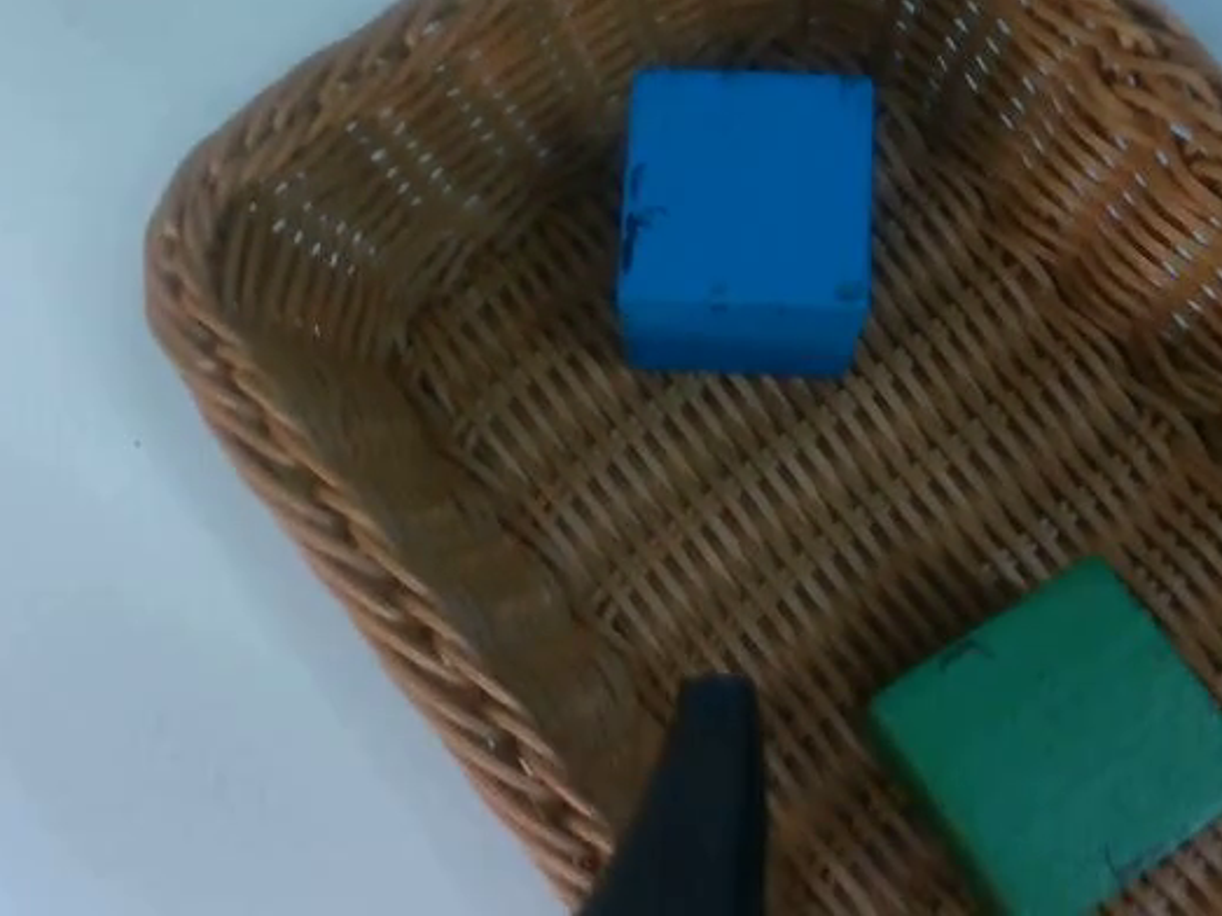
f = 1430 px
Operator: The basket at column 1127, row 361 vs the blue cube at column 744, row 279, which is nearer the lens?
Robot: blue cube
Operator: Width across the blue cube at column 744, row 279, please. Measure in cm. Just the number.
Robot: 4.9
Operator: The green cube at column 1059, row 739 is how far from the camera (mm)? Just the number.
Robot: 252
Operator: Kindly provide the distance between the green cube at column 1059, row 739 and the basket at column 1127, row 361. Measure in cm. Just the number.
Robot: 10.4
